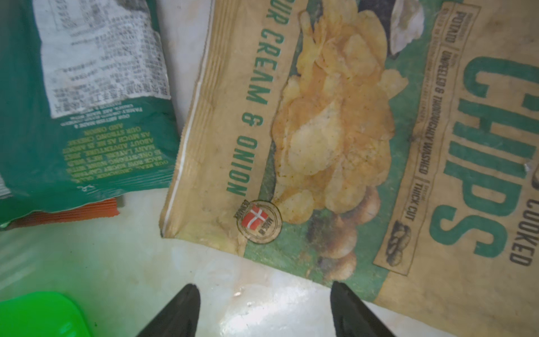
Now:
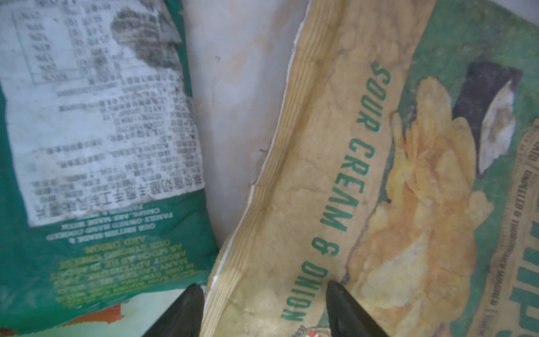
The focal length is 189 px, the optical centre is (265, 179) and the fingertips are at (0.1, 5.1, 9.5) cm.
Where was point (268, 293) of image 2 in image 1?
[215, 169]
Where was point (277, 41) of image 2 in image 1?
out of view
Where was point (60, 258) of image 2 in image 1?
[68, 138]
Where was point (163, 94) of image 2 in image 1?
[135, 27]
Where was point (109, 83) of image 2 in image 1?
[101, 24]
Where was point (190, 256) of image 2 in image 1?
[157, 143]
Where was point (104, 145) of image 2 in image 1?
[97, 63]
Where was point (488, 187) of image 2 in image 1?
[402, 65]
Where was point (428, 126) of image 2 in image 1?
[334, 18]
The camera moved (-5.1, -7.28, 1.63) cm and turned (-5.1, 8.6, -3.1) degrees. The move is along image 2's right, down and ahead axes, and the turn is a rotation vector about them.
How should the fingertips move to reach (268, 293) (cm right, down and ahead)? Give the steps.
Match in image 1: (215, 169)
Lens distortion: small
With the camera's turn undone = (215, 169) rotated by (5.1, -8.6, 3.1) degrees = (184, 147)
Shift in y = 147 - 293 = -146 px
Pixels from centre = 147 - 179 = -32 px
Depth = (focal length * move down - pixels from centre * move ahead) / shift = (189 * (-7.28) - (-32) * 1.63) / (-146) = (-1375.92 - (-52.16)) / (-146) = -1323.76 / (-146) = 9.1 cm
Right of the camera ~ 0.1 cm
Down from the camera ~ 5.1 cm
Offset = (right, down, depth) - fingertips = (0.1, 5.1, 9.1) - (0.1, 5.1, 9.5) = (0.0, 0.0, -0.4) cm
Between the fingers? yes
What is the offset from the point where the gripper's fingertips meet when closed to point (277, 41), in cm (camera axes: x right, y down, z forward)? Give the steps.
Match in image 1: out of view, so can't triangulate
Estimated depth ~ 10.0 cm
Right of the camera ~ 0.6 cm
Down from the camera ~ -6.8 cm
Offset = (right, down, depth) - fingertips = (0.6, -6.8, 10.0) - (0.1, 5.1, 9.5) = (0.5, -11.9, 0.5) cm
Between the fingers? no
